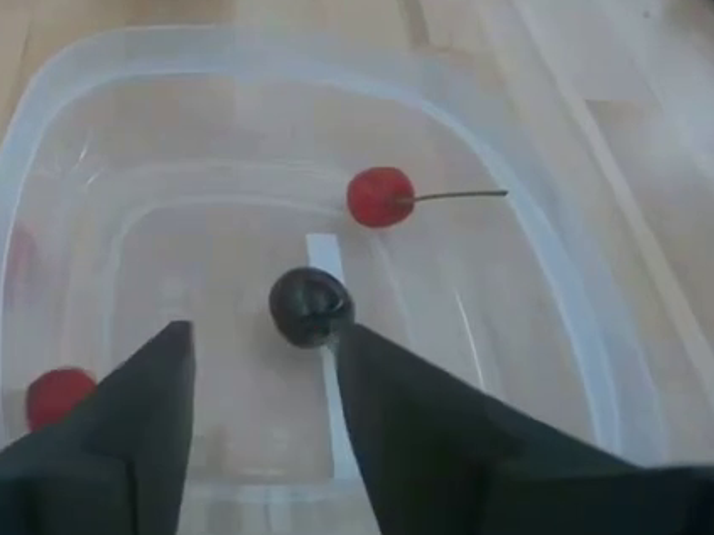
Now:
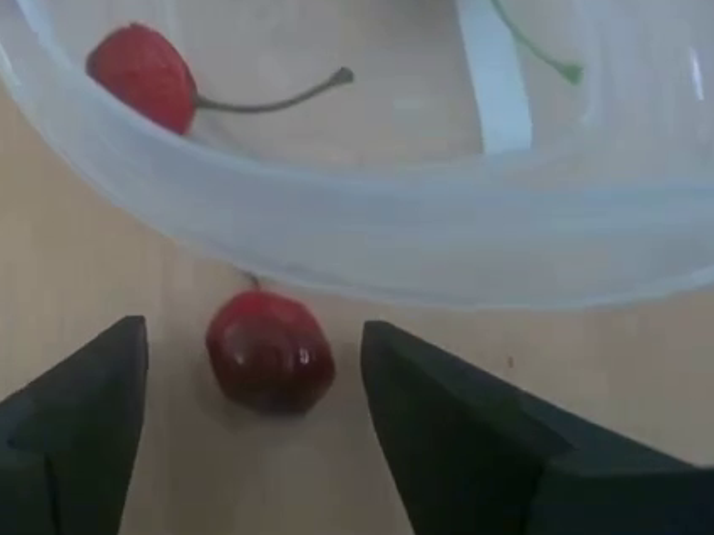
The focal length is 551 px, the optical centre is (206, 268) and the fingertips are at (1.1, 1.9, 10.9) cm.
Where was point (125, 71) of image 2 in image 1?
[50, 406]
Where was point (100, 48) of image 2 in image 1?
[35, 383]
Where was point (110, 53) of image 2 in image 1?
[42, 389]
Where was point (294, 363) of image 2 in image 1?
out of view
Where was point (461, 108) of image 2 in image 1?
[316, 441]
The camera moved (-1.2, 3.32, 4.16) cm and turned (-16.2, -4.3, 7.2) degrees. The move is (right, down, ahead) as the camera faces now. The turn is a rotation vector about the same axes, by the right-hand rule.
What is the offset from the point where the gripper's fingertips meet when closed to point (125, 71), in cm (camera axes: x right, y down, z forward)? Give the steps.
Match in image 1: (50, 406)
Lens distortion: small
Corrected for the turn = (50, 406) rotated by (16.2, 4.3, -7.2) degrees = (106, 262)
Parallax in y = 262 - 71 = 191 px
Pixels from centre = 262 - 268 = -6 px
Depth = (focal length × move down - pixels from centre × move ahead) / parallax = (551 × 3.32 - (-6) × 4.16) / 191 = (1829.32 - (-24.96)) / 191 = 1854.28 / 191 = 9.7 cm
Right of the camera = (x - centre x) × depth / focal length = (125 - 206) × 9.7 / 551 = -1.4 cm
Down from the camera = (y - centre y) × depth / focal length = (71 - 268) × 9.7 / 551 = -3.5 cm
Offset = (right, down, depth) - fingertips = (-1.4, -3.5, 9.7) - (1.1, 1.9, 10.9) = (-2.5, -5.4, -1.2) cm
Would the fingertips close on that exact spot? no
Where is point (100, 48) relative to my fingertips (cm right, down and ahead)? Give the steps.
Match in image 1: (35, 383)
Lens distortion: small
Corrected for the turn = (35, 383) rotated by (16.2, 4.3, -7.2) degrees = (88, 242)
Parallax in y = 242 - 48 = 194 px
Pixels from centre = 242 - 268 = -26 px
Depth = (focal length × move down - pixels from centre × move ahead) / parallax = (551 × 3.32 - (-26) × 4.16) / 194 = (1829.32 - (-108.16)) / 194 = 1937.48 / 194 = 10.0 cm
Right of the camera = (x - centre x) × depth / focal length = (100 - 206) × 10.0 / 551 = -1.9 cm
Down from the camera = (y - centre y) × depth / focal length = (48 - 268) × 10.0 / 551 = -4.0 cm
Offset = (right, down, depth) - fingertips = (-1.9, -4.0, 10.0) - (1.1, 1.9, 10.9) = (-3.0, -5.9, -0.9) cm
Would the fingertips close on that exact spot? no
